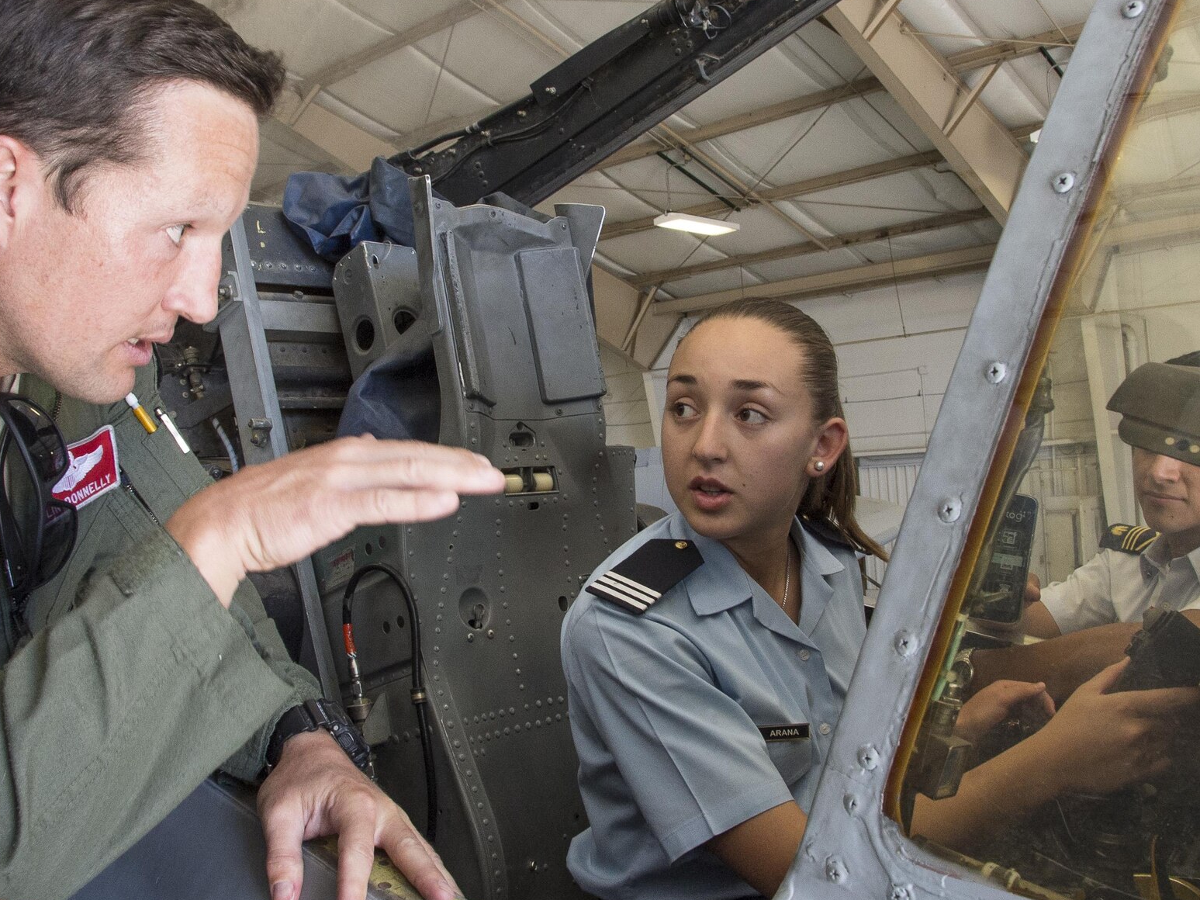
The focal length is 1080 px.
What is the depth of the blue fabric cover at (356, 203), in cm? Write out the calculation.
Edge pixels: (284, 215), (409, 192)
True size ≈ 33.3 cm
Apparent size = √((409 - 284)² + (215 - 192)²) = 127 px
Depth = focal length · true size / apparent size = 1080 · 33.3 / 127 = 283.2 cm
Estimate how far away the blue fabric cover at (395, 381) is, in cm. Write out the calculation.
Edge pixels: (418, 321), (418, 440)
True size ≈ 28.1 cm
Apparent size = 440 - 321 = 119 px
Depth = focal length · true size / apparent size = 1080 · 28.1 / 119 = 255.0 cm
